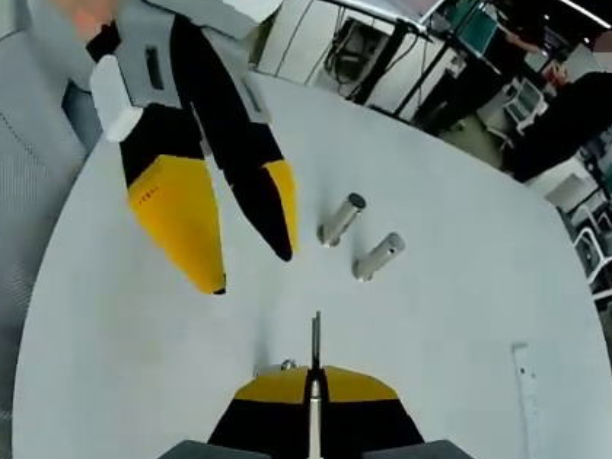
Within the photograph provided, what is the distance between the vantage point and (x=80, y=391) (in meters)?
0.16

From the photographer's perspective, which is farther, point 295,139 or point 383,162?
point 383,162

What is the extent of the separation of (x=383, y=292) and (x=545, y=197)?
12.532 ft

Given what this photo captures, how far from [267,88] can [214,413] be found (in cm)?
44.6

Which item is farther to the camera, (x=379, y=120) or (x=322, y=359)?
(x=379, y=120)

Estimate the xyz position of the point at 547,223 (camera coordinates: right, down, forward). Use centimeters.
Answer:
(68.2, -1.8, 67.8)

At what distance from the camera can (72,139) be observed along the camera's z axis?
24.4 centimetres

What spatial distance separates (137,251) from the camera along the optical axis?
0.24 meters

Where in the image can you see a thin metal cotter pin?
(315, 338)

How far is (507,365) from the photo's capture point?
1.097ft

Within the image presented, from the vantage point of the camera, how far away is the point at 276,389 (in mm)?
89

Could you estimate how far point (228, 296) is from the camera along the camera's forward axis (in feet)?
0.83

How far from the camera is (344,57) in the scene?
2.48 meters

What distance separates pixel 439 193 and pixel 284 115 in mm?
278

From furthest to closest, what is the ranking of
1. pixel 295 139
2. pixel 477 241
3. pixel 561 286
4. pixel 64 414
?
pixel 561 286, pixel 477 241, pixel 295 139, pixel 64 414

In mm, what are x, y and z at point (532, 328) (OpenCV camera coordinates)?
(384, 166, 399)

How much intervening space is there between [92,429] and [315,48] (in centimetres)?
188.7

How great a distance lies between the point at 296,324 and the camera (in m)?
0.26
